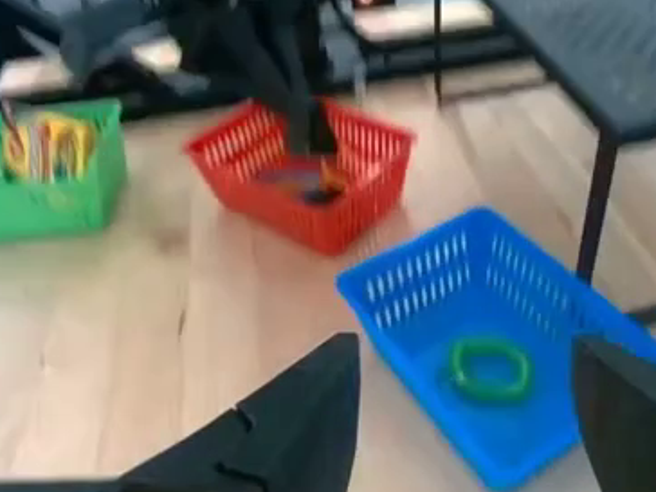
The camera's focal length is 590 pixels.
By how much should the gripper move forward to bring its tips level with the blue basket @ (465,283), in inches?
The approach depth from the fingertips to the blue basket @ (465,283) is about 10.7 in.
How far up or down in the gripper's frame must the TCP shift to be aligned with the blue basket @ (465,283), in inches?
In the gripper's own frame, the vertical correction needed to align with the blue basket @ (465,283) is 4.0 in down.
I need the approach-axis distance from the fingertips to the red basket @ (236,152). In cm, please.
Counting only the direction the gripper points, the red basket @ (236,152) is ahead of the jaw tips by 39.1 cm.
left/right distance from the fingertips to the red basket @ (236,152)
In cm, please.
The lateral move that lines the hand up with the red basket @ (236,152) is 16.2 cm left.
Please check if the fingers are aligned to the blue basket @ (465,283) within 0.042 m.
Nope.
